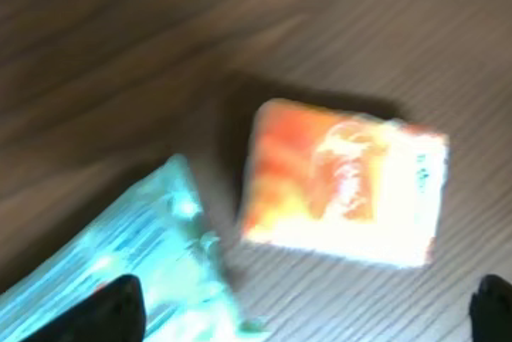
1. Is the orange packet near (346,169) rightward of where the gripper currently is? Yes or no?
Yes
2. How far ahead of the fingertips is the orange packet near (346,169), measured along the gripper's pointing direction? [centimeters] Leave out the unit.
7.6
